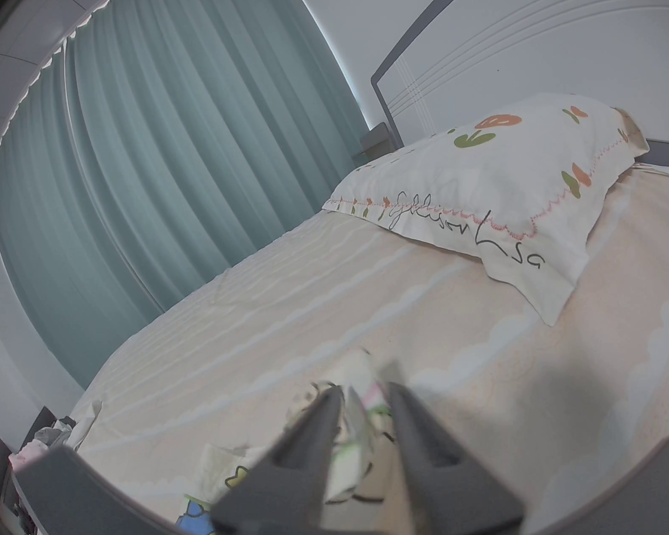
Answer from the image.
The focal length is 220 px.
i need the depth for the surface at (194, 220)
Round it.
44 inches
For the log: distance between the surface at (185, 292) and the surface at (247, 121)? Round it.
41 inches
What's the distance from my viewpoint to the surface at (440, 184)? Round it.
7 inches
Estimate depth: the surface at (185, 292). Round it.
48 inches
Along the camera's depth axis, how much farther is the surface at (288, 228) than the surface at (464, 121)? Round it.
30 inches
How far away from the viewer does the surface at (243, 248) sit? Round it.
48 inches
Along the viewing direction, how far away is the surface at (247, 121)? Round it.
40 inches
